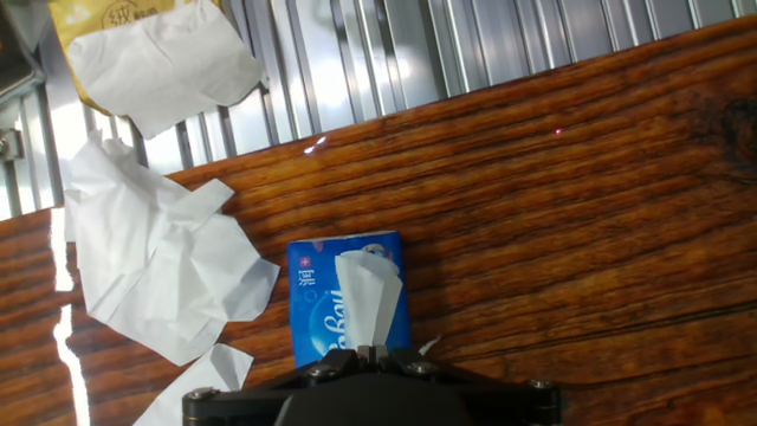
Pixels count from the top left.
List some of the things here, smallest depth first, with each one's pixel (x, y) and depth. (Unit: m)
1. blue tissue pack: [316, 299], 0.423 m
2. crumpled white tissue: [161, 70], 0.431 m
3. crumpled white tissue: [159, 264], 0.446 m
4. crumpled white tissue: [224, 368], 0.461 m

